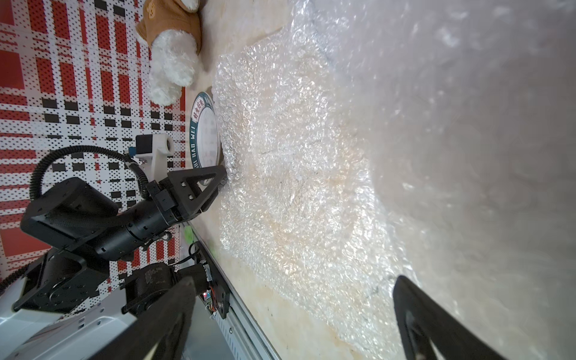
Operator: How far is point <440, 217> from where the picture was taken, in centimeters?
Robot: Around 13.1cm.
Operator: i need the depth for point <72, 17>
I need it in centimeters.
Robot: Around 46.5cm.
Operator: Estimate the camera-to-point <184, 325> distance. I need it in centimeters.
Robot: Around 8.9cm.
